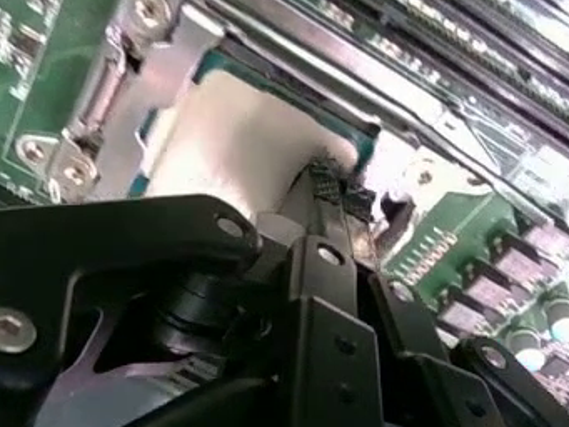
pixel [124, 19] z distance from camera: 142 millimeters
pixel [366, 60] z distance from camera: 143 millimeters
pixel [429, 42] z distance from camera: 139 millimeters
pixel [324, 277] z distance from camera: 113 millimeters
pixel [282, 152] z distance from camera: 151 millimeters
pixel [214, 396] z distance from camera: 81 millimeters
